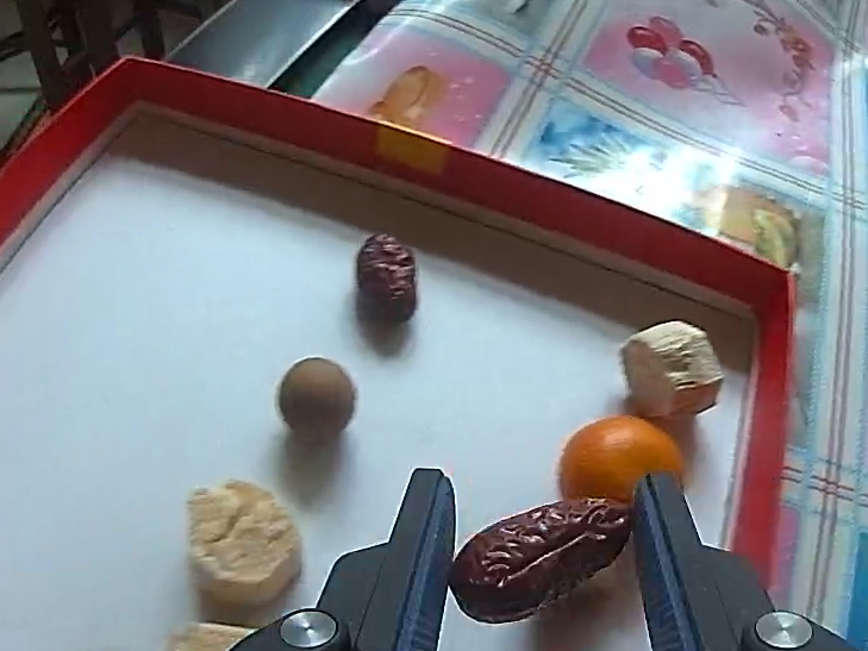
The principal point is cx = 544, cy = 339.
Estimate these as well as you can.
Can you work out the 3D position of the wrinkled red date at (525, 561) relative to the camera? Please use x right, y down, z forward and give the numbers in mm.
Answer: (-2, 38, 112)
